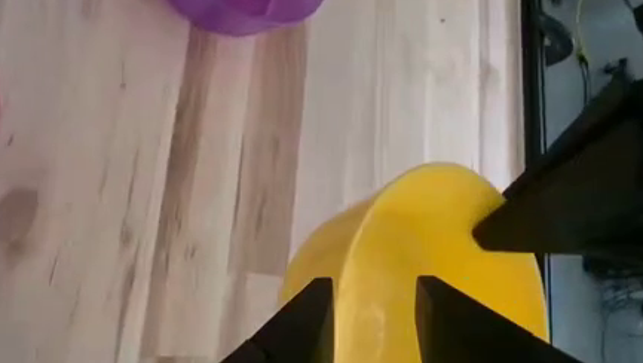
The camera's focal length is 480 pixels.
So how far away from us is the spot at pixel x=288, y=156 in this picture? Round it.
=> ~33 cm
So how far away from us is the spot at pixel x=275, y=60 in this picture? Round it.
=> ~33 cm
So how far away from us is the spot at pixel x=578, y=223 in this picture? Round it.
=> ~17 cm
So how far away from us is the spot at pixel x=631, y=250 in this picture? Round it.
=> ~16 cm
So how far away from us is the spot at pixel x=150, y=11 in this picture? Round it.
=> ~28 cm
